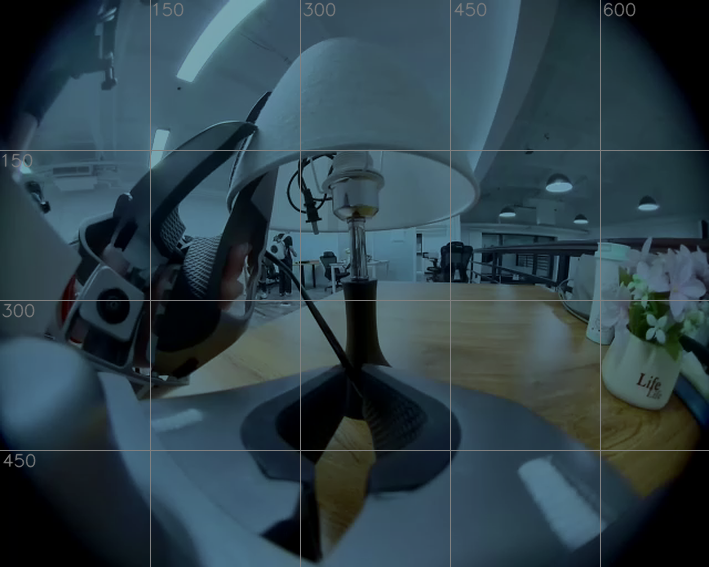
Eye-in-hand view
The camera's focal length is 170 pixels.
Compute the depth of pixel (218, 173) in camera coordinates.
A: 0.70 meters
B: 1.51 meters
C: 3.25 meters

C

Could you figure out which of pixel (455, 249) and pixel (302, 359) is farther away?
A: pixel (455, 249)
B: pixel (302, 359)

A

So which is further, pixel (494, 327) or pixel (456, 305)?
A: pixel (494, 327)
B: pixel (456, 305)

B

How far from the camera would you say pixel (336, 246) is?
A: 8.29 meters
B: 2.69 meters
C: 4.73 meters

C

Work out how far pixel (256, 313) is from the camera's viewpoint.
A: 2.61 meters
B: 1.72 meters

A

